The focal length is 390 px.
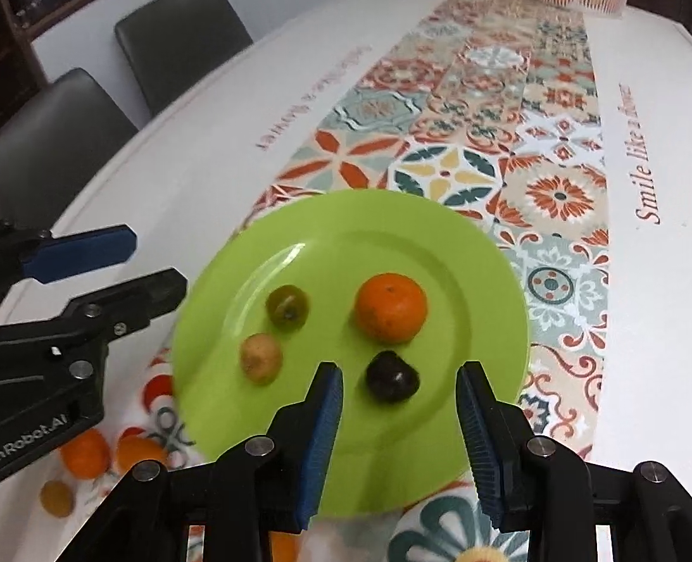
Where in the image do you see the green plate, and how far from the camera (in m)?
(483,269), 0.228 m

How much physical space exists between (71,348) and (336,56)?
21.34 inches

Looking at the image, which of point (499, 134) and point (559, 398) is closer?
point (559, 398)

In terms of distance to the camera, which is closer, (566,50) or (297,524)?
(297,524)

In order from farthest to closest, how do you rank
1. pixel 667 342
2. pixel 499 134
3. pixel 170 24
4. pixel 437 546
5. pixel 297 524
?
pixel 170 24
pixel 499 134
pixel 667 342
pixel 437 546
pixel 297 524

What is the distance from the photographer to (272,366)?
215 mm

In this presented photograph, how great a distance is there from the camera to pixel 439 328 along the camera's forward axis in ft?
0.739

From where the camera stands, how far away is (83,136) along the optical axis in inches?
26.56

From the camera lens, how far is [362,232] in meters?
0.272

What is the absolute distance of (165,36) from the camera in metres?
0.815

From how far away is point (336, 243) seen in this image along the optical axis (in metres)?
0.276

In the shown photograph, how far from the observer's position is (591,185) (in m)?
0.277

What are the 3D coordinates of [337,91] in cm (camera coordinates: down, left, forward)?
(-22.8, 1.5, 43.4)

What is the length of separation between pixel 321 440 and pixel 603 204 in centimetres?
29.3

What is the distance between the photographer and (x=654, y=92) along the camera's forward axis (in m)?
0.356

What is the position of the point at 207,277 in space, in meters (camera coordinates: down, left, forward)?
(-0.002, 0.098, 0.266)

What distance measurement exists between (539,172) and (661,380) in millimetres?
200

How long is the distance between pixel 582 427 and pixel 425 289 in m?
0.129
